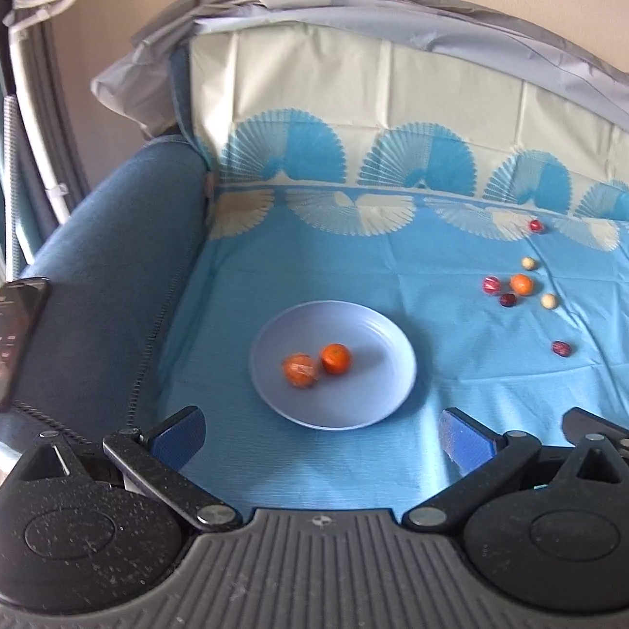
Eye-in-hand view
If I drew a straight line from the bare orange at (x=336, y=358) to the wrapped orange fruit at (x=301, y=370), how long would it be? In millimetres, please. 45
If I drew a straight line from the blue sofa armrest at (x=108, y=271) to the pale blue plate at (x=383, y=349), how long would it be? In millimetres, please. 348
Tell me the distance between the camera and the wrapped orange fruit at (x=301, y=370). In millimetres, please. 394
Hey, how wide's the pale blue plate at (x=383, y=349)? In millimetres, please. 195
What's the range from the camera to the pale blue plate at (x=383, y=349)? In millimetres, please. 451
Width of the bare orange at (x=336, y=358) please. In millimetres, please. 37
How wide is the wrapped orange fruit at (x=301, y=370) where the fingers would close on it? In millimetres, please. 38
